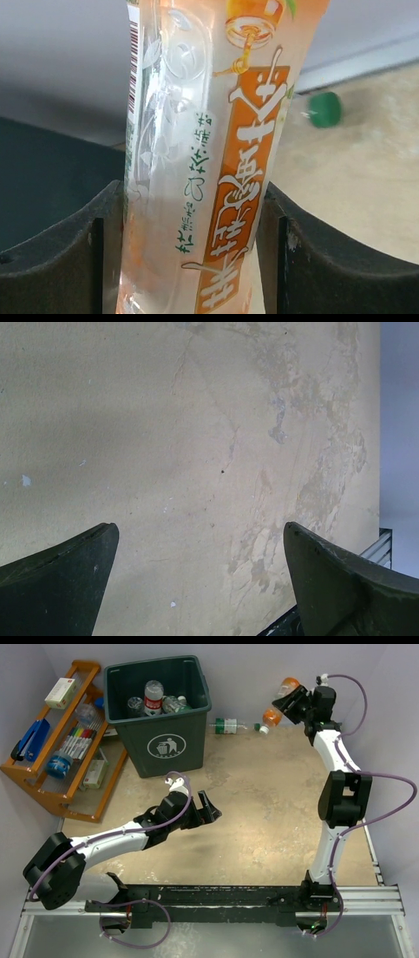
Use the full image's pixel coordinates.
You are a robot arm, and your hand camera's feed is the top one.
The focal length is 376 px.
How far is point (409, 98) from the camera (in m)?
0.31
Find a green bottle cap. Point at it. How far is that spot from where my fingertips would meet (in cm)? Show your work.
Where the fingertips would meet: at (191, 186), depth: about 15.0 cm
Green bottle cap: at (324, 108), depth: about 31.6 cm
Ahead = object depth - fingertip depth = 31.6 - 15.0 = 16.6 cm
Right of the fingertips: about 11.0 cm
Down from the fingertips: about -4.8 cm
Straight-line distance = sqrt(ahead^2 + right^2 + down^2) = sqrt(16.6^2 + 11.0^2 + (-4.8)^2) = 20.5 cm
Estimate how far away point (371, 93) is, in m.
0.33
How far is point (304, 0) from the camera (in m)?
0.09
